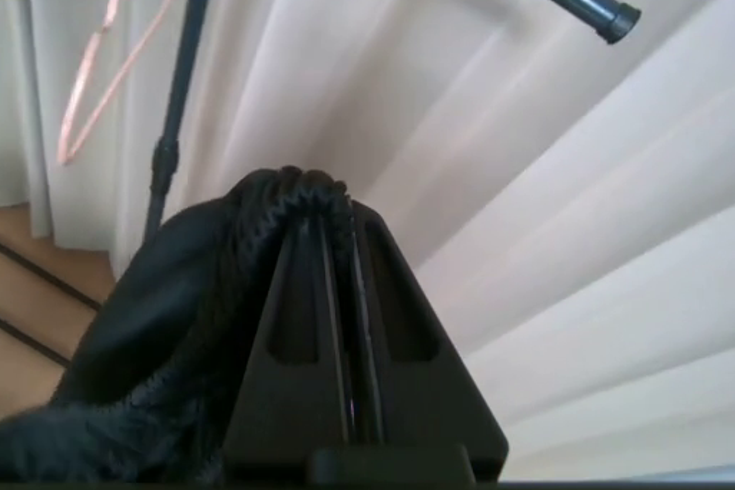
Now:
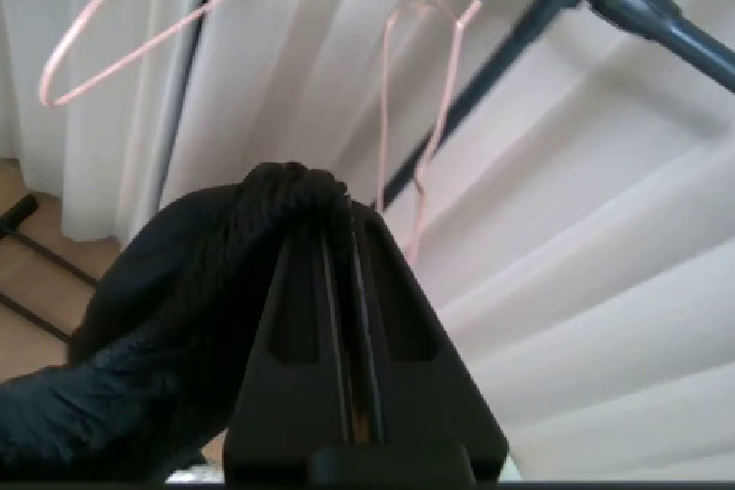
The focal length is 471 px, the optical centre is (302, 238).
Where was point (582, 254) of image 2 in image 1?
[435, 174]
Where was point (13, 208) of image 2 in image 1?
out of view
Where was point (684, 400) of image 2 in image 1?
[553, 327]
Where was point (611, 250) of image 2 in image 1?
[457, 166]
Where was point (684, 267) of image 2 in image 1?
[516, 173]
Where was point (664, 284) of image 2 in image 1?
[505, 196]
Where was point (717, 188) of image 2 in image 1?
[530, 82]
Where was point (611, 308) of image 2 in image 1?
[466, 230]
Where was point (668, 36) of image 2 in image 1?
out of view
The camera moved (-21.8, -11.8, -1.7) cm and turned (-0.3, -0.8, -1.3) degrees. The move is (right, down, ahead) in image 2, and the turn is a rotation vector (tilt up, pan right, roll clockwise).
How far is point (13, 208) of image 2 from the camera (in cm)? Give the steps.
Match in image 1: out of view, so can't triangulate
Depth: about 127.0 cm
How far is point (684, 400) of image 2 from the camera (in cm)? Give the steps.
Match in image 1: (553, 327)
Lens distortion: small
Corrected for the turn = (553, 327) rotated by (0.3, 0.8, 1.3) degrees = (559, 331)
Disparity in x = 559 - 684 = -125 px
Pixels from centre = 559 - 302 = 257 px
Depth = (focal length * move right - pixels from centre * move ahead) / disparity = (471 * (-21.8) - 257 * (-1.7)) / (-125) = (-10267.8 - (-436.9)) / (-125) = -9830.9 / (-125) = 78.6 cm
